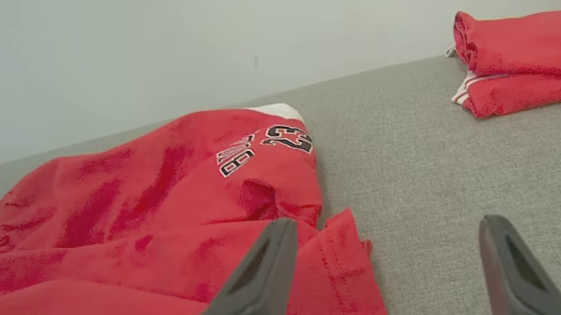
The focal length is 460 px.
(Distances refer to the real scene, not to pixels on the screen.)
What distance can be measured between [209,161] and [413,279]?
156mm

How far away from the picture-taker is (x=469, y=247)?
217 mm

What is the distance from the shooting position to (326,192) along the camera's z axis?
0.298 metres

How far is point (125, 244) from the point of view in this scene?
11.01 inches

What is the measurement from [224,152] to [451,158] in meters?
0.145

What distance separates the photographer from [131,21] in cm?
69.1

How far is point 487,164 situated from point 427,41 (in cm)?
40.7

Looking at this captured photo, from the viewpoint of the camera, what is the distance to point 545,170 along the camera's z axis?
0.244 metres

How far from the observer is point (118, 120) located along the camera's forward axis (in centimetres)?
76.0

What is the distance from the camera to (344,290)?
0.647 feet

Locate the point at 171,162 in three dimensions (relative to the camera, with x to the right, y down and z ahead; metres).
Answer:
(-0.069, 0.005, 0.334)

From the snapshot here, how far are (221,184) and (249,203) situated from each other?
1.41 inches

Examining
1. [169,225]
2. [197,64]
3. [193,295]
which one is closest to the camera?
[193,295]

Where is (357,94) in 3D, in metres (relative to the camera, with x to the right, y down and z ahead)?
(0.071, -0.059, 0.429)

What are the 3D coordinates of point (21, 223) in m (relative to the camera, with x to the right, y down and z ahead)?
(-0.165, 0.045, 0.346)

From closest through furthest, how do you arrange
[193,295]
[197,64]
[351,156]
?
[193,295] → [351,156] → [197,64]

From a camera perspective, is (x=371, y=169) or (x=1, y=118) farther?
(x=1, y=118)

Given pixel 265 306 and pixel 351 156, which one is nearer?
pixel 265 306

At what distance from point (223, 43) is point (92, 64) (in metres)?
0.183

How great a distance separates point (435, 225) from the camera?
23.8 centimetres

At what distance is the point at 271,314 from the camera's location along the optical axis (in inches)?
3.56

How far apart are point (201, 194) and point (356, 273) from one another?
4.93 inches

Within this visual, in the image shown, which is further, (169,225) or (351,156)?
(351,156)
